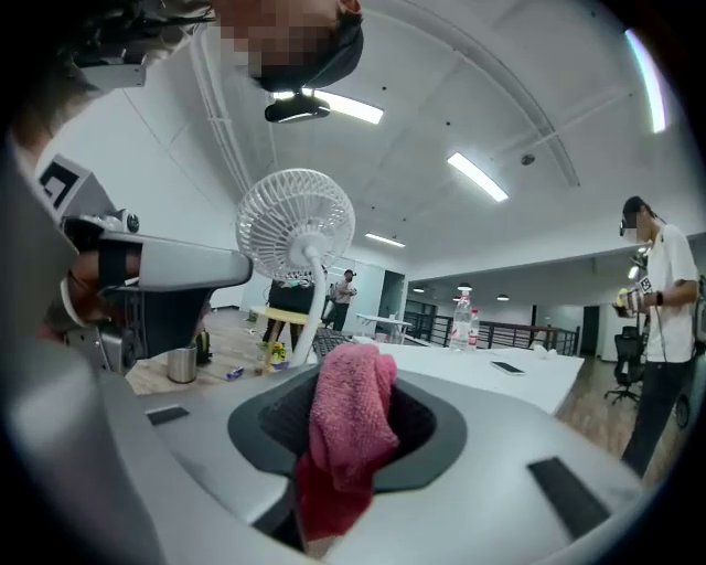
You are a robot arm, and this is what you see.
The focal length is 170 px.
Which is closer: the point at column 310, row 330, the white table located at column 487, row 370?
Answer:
The point at column 310, row 330
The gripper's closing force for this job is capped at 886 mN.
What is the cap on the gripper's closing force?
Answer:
886 mN
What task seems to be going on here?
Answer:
A hand-held gripper seems to be used to pick up or move a piece of cloth.
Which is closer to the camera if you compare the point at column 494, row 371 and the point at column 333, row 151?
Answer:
The point at column 494, row 371
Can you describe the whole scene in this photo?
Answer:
A wide fisheye view from a gripper shows a bright indoor room with white walls, ceiling light strips and a wood-look floor. Nearby are a white fan and a white table with plastic bottles and a phone on it, and the gripper has a soft pinkish-red item at its jaws. Several people are around the room, including one in a white T-shirt standing on the right.
